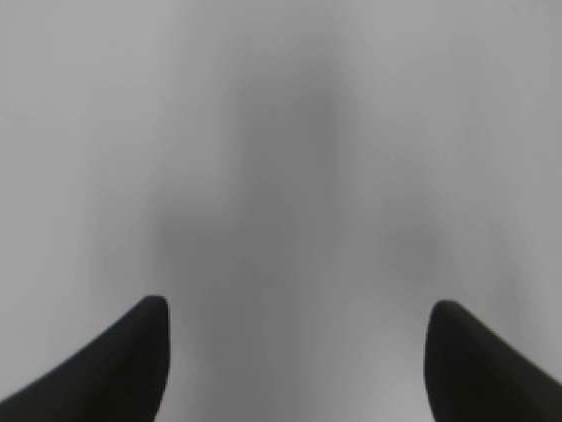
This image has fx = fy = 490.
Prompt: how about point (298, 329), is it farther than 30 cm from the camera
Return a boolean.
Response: false

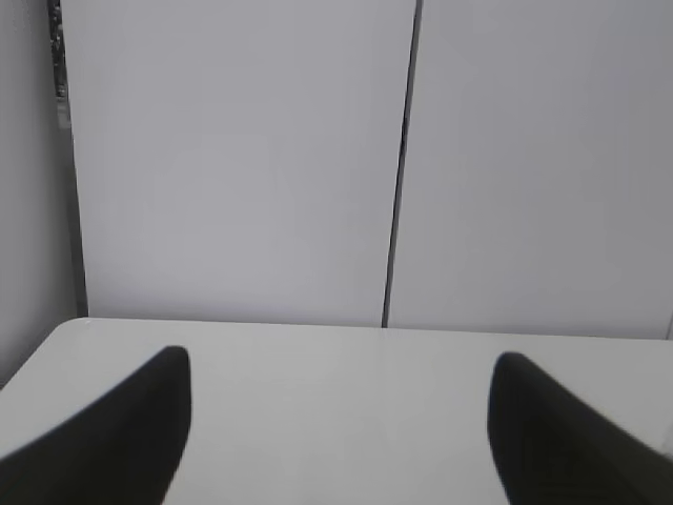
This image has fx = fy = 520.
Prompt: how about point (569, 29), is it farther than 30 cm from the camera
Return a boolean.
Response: true

